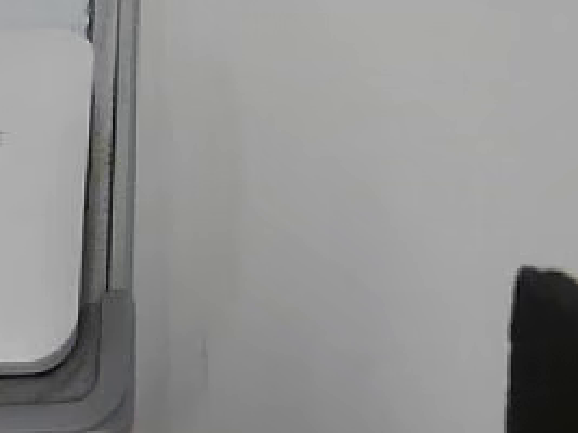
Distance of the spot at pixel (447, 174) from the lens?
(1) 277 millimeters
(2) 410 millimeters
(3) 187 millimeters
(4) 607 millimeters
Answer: (2)
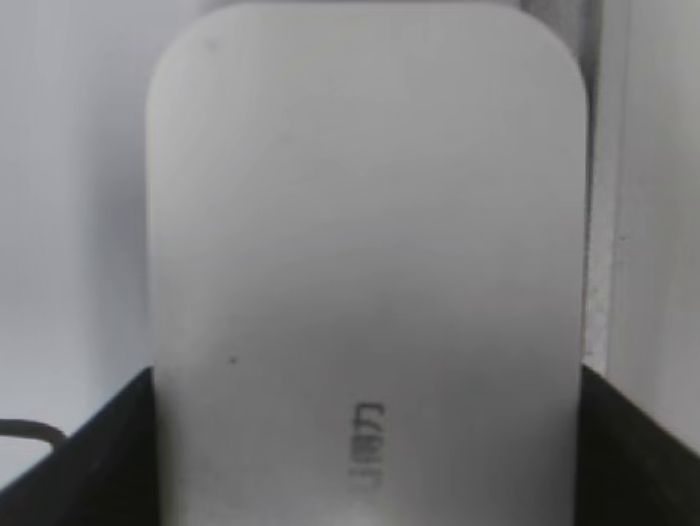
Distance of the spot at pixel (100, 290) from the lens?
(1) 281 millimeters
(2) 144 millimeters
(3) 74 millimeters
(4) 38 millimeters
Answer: (2)
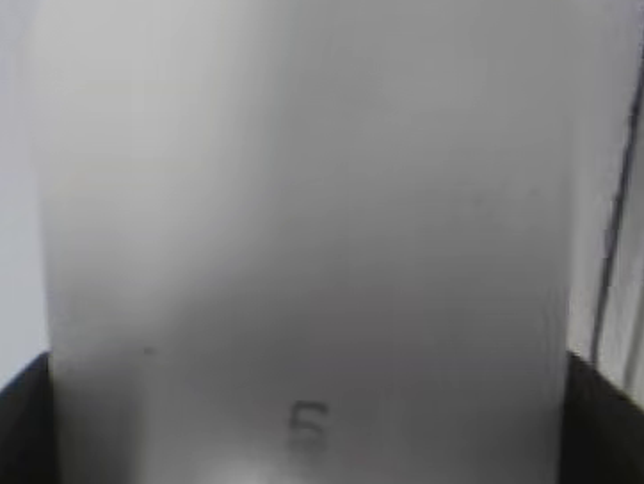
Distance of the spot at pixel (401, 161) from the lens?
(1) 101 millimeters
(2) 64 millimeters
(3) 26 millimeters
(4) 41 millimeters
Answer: (1)
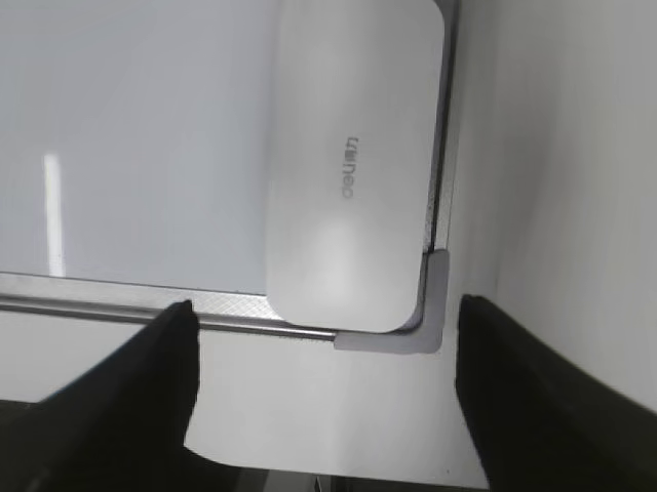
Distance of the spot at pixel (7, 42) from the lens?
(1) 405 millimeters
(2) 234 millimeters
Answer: (2)
